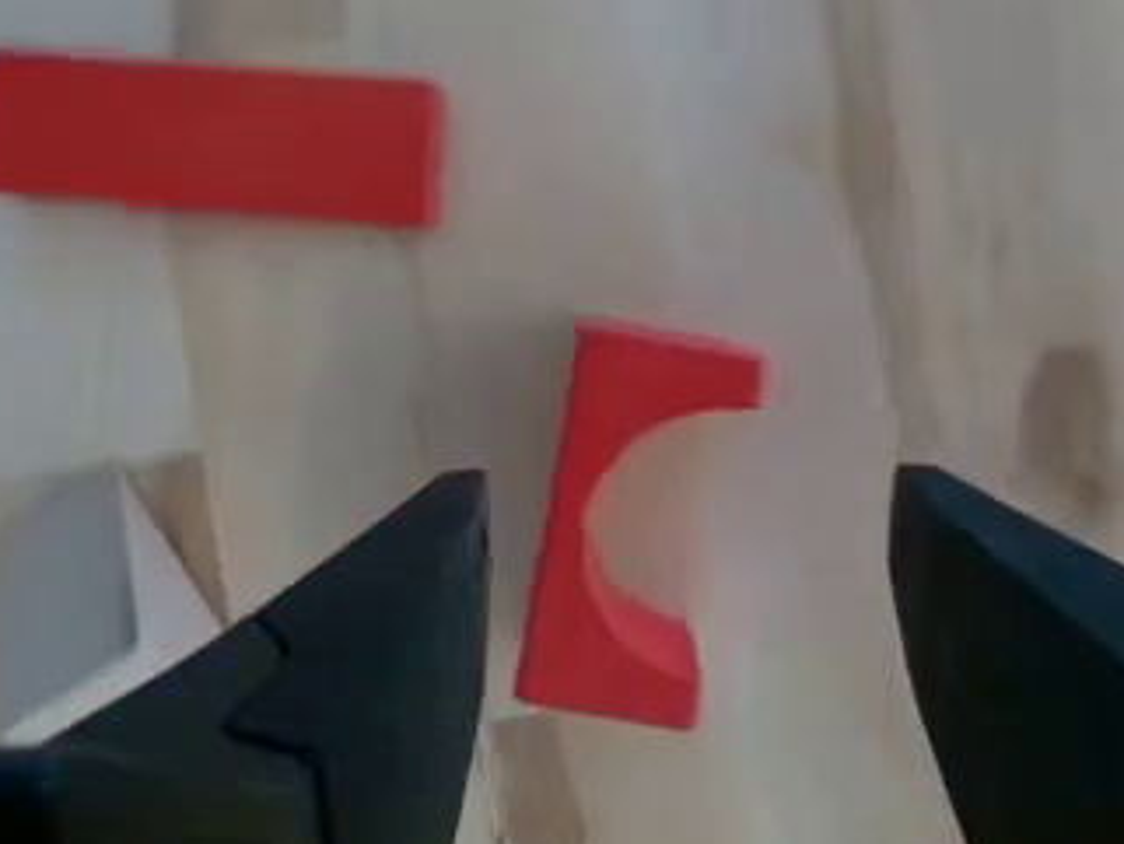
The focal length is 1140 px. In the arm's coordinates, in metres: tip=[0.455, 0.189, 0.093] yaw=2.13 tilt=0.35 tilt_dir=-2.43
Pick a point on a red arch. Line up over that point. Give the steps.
Red arch: pixel (572, 537)
Where the gripper would land: (687, 431)
Error right in the image ≈ -0.018 m
Error up in the image ≈ -0.018 m
Image right, in the arm's axes = (cos(yaw), sin(yaw)) = (cos(2.13), sin(2.13)) = (-0.531, 0.848)
Image up, in the arm's axes = (-sin(yaw), cos(yaw)) = (-0.848, -0.531)
Move = error right × image right + error up × image up = -0.018 × (-0.531, 0.848) + (-0.018) × (-0.848, -0.531) = (0.025, -0.006) m
New position = tip + move = (0.455, 0.189) + (0.025, -0.006) = (0.480, 0.183) m
Length of the move = √(0.025² + (-0.006)²) = 0.026 m
Lined up to begin with (within 0.02 m)? 0.026 ≥ 0.02, so no
